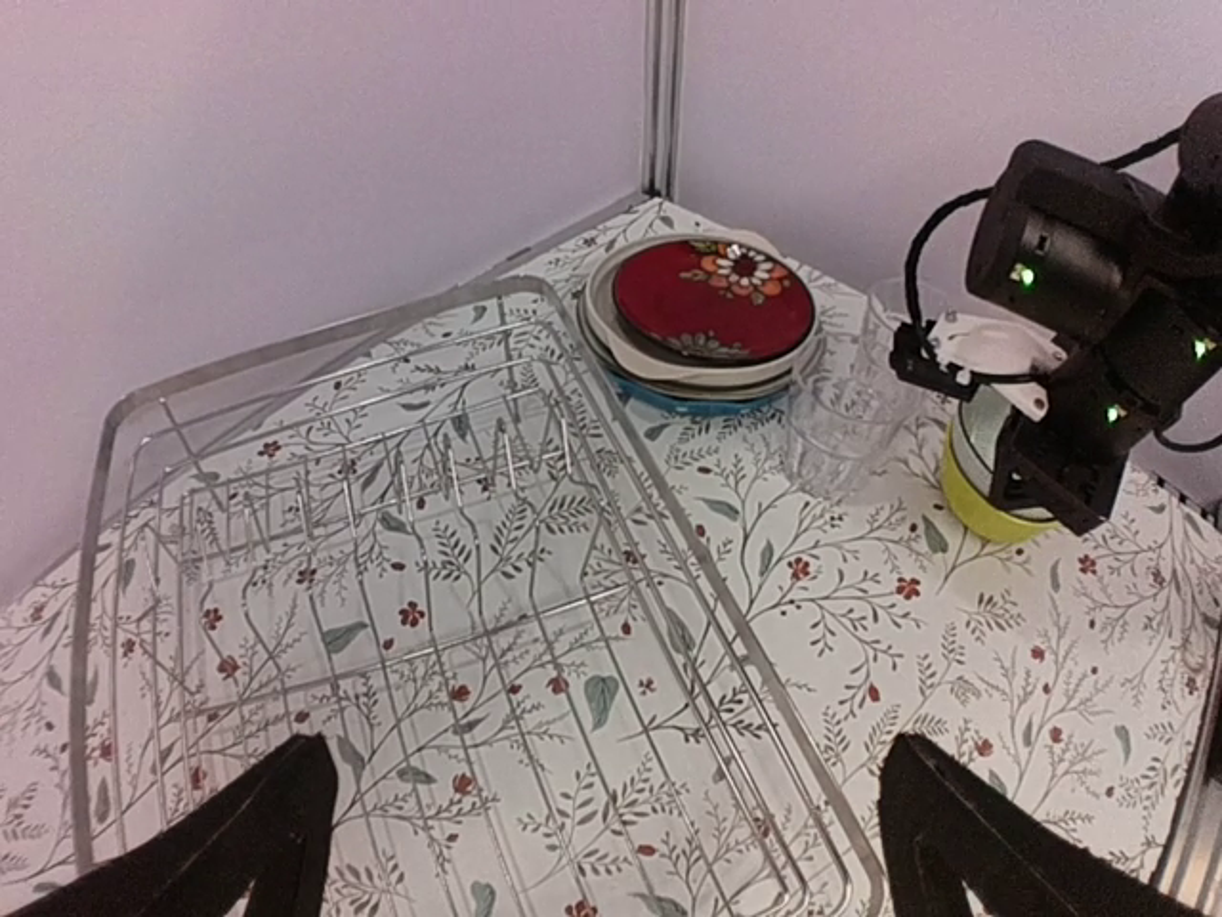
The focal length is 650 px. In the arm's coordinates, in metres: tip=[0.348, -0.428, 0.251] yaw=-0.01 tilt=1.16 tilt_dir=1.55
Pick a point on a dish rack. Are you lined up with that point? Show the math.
Dish rack: pixel (422, 554)
Going straight down, the gripper lands at: (599, 877)
Error right in the image: about -0.114 m
Error up in the image: about 0.192 m
Image right, in the arm's axes = (cos(yaw), sin(yaw)) = (cos(-0.01), sin(-0.01)) = (1.000, -0.010)
Image up, in the arm's axes = (-sin(yaw), cos(yaw)) = (0.010, 1.000)
Move = error right * image right + error up * image up = -0.114 * (1.000, -0.010) + 0.192 * (0.010, 1.000) = (-0.112, 0.193) m
New position = tip + move = (0.348, -0.428) + (-0.112, 0.193) = (0.236, -0.235) m
Distance to move = sqrt((-0.112)^2 + 0.193^2) = 0.223 m
Lined up (within 0.02 m)? 0.223 >= 0.02, so no
